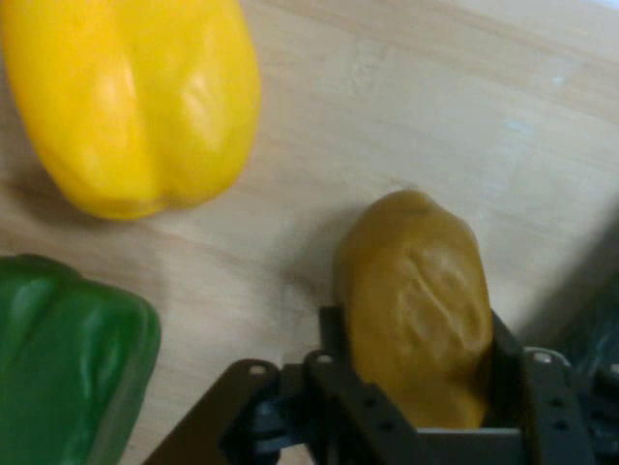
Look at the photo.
### depth check: point x=537, y=302 vs the brownish-yellow potato at x=418, y=308, which is farther
Point x=537, y=302.

### How far does point x=198, y=341 lie from the point of view of this shot? Round it.
~0.22 m.

### For point x=310, y=179 and point x=46, y=445, whose distance to the camera is larger?
Point x=310, y=179.

### distance camera point x=72, y=15
Round it.
~0.15 m.

### Give the range difference of point x=533, y=18 relative to point x=276, y=435. Round it.
~0.10 m.

